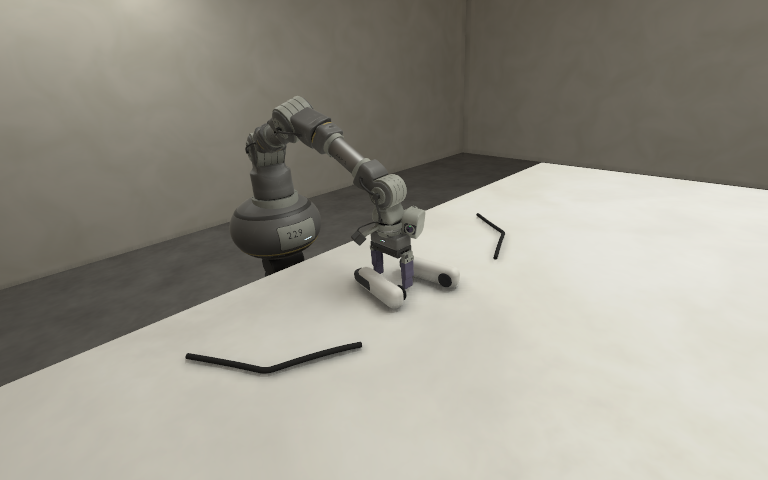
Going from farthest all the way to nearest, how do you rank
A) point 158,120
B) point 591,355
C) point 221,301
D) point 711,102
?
1. point 711,102
2. point 158,120
3. point 221,301
4. point 591,355

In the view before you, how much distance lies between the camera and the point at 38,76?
2.51 metres

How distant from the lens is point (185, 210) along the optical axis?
11.018 ft

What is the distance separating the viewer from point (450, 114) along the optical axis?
217.47 inches

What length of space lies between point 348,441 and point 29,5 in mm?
3384

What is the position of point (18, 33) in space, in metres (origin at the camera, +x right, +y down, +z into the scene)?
(-2.326, -1.314, 2.398)

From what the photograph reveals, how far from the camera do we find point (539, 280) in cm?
94.1

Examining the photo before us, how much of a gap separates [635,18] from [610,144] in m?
1.28

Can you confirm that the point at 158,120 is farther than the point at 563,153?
No

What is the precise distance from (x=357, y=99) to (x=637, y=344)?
4113mm

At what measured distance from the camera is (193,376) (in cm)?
70.5

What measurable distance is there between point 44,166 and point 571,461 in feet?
11.44

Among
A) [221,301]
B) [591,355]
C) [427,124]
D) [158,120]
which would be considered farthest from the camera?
[427,124]

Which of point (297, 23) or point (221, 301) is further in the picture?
point (297, 23)

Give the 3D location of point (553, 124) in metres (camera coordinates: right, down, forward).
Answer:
(2.168, -1.478, 4.820)

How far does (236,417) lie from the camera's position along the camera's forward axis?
0.61m

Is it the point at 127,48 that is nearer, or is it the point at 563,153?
the point at 127,48

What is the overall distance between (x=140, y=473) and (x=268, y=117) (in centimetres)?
356.0

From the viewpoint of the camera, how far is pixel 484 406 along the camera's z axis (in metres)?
0.60

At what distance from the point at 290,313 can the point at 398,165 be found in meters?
4.36

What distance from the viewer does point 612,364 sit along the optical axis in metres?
0.67

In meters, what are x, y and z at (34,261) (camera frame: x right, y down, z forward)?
(-2.541, 0.156, 2.740)

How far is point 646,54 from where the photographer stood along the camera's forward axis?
12.851ft
